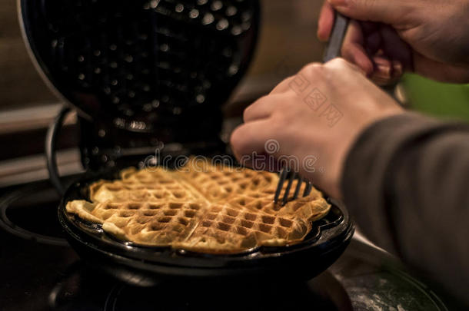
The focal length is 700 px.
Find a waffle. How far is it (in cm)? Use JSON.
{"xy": [200, 210], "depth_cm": 46.2}
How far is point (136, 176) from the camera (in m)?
0.517
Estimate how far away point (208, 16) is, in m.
0.556
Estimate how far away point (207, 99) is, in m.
0.579
